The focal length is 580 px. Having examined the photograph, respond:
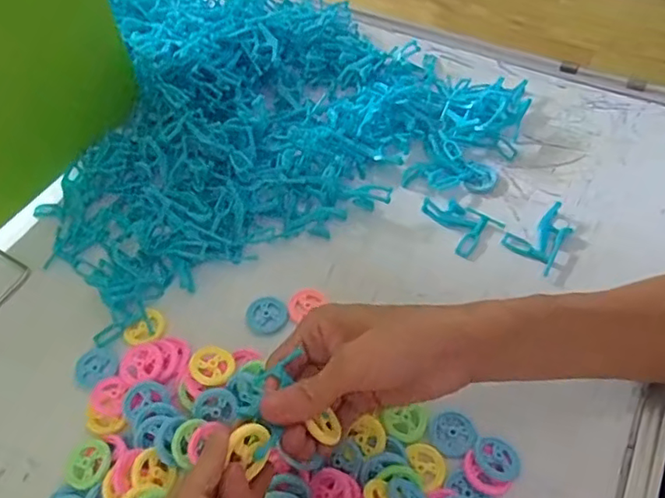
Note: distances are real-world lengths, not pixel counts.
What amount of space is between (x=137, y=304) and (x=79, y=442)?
10.0 cm

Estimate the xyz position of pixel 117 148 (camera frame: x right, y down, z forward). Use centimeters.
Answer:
(-18.5, -8.7, 49.7)

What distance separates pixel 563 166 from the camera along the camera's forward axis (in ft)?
1.614

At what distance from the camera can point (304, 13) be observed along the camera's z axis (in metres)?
0.592

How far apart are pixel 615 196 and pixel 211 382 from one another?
35.1 cm

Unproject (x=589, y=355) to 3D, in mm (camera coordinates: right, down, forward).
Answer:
(148, 61, 332)

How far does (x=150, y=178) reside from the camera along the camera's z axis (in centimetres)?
47.7

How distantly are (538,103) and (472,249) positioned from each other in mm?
182

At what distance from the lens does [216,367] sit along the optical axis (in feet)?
1.258

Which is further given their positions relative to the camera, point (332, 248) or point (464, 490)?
point (332, 248)

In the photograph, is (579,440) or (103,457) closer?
(103,457)

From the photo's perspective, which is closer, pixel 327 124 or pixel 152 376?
pixel 152 376

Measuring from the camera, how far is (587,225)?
459 millimetres

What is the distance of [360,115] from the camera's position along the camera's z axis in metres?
0.504

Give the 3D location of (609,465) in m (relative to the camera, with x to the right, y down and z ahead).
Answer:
(0.183, 0.143, 0.381)

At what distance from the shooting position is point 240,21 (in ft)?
1.740

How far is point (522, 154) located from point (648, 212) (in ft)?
0.364

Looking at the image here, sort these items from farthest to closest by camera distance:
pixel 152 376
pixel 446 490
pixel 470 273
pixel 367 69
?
pixel 367 69 → pixel 470 273 → pixel 152 376 → pixel 446 490

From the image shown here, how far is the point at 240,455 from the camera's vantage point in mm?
278

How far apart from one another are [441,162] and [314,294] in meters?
0.161

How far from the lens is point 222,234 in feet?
1.465

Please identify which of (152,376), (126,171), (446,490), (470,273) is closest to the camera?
(446,490)

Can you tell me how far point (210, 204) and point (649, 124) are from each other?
1.292 ft
